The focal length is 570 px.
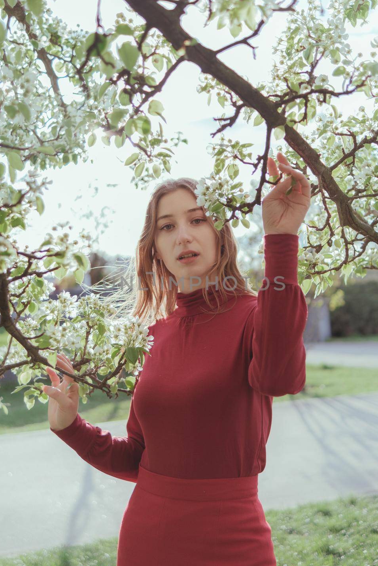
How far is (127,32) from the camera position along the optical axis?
0.92 meters

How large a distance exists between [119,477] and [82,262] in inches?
42.0

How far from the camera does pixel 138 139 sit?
1.46 m

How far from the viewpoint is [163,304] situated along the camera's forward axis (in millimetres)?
2122

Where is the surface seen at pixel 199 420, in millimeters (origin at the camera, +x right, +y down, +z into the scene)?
(29, 372, 1536)

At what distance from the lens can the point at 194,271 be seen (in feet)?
5.90

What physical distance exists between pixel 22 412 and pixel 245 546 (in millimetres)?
7623

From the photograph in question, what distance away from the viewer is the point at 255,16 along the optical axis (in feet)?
3.25

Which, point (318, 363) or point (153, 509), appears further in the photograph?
point (318, 363)

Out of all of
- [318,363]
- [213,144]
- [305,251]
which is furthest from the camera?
[318,363]

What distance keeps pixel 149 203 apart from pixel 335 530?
3166mm

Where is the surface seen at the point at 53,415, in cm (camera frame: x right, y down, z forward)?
(-43, 42, 181)

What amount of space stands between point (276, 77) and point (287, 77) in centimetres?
6

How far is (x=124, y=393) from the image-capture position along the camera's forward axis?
5.50 ft

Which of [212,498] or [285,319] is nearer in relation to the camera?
[285,319]

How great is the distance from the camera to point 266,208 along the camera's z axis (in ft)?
4.13

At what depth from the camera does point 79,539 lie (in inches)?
162

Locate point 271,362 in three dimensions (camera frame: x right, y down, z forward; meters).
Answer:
(0.18, 0.17, 1.24)

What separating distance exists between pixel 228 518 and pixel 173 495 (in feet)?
0.53

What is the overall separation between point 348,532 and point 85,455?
2814mm

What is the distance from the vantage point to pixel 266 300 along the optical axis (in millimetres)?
1228

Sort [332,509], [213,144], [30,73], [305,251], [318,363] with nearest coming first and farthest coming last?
[30,73] < [213,144] < [305,251] < [332,509] < [318,363]
